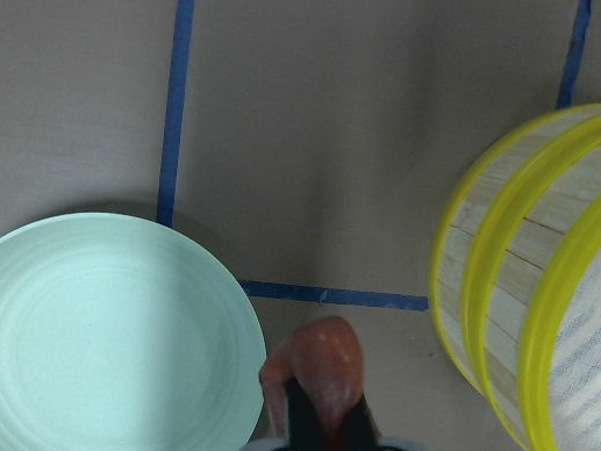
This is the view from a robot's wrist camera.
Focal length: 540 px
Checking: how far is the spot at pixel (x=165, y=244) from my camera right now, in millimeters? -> 321
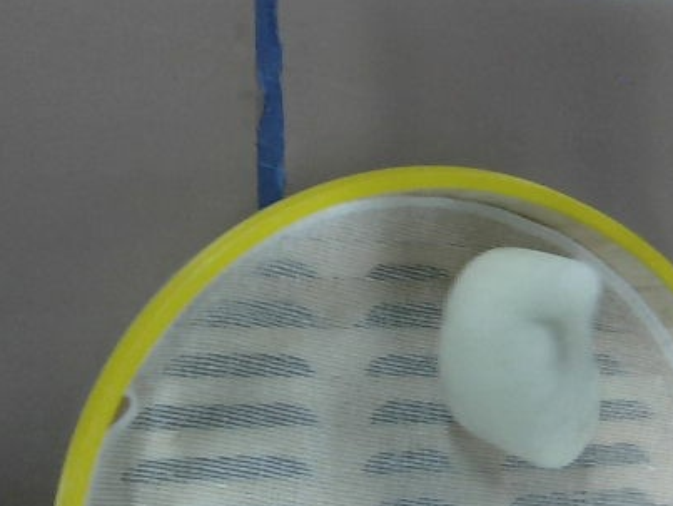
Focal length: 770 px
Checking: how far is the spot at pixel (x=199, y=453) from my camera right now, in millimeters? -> 244
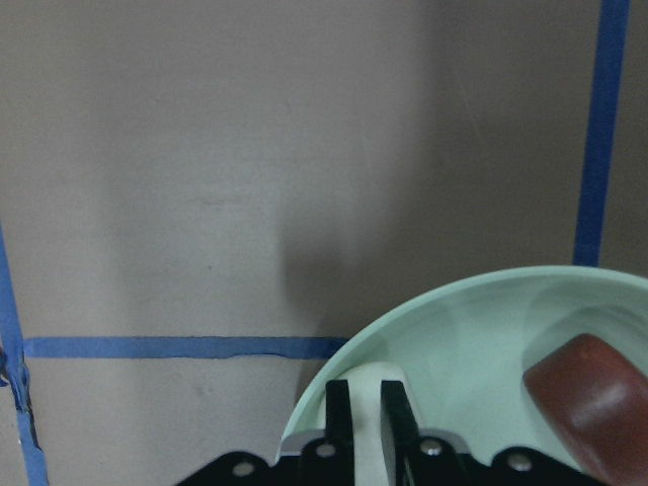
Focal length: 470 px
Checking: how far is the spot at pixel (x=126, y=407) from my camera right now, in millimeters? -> 206
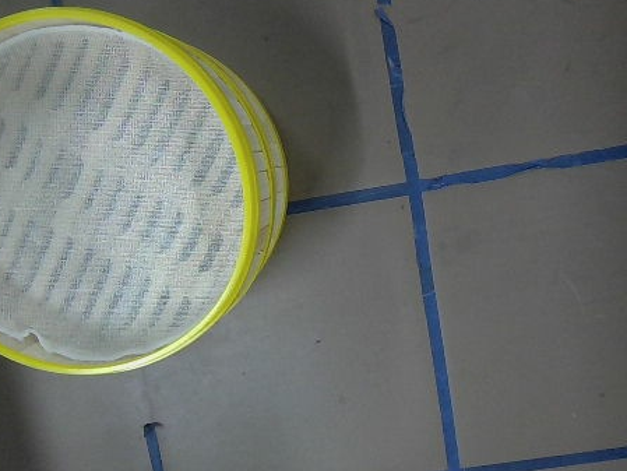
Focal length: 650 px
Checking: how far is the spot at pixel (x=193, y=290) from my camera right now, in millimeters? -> 431
